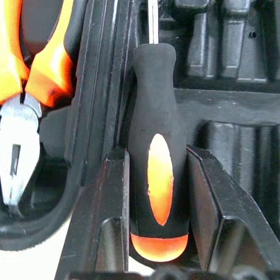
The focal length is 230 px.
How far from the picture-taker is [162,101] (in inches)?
3.33

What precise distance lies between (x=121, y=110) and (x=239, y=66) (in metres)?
0.06

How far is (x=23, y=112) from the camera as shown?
10.5cm

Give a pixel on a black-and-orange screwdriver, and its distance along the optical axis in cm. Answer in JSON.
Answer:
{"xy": [157, 169], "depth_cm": 7.8}

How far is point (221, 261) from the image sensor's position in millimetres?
62

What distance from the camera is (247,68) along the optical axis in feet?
0.35

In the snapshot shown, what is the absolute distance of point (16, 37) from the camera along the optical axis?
109 millimetres

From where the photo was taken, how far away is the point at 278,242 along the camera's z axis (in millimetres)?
53

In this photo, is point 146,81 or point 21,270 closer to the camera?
point 146,81

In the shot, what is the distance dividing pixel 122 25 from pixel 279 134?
0.09 meters

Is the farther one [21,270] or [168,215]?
[21,270]

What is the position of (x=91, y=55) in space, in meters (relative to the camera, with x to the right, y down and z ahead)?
(-0.021, -0.038, 0.103)

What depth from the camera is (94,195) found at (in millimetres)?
64

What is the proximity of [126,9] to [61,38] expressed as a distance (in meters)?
0.03

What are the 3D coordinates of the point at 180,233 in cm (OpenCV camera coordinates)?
(1.4, 3.3, 8.1)

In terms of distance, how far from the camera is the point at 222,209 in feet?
0.19

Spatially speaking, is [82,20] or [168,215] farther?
[82,20]
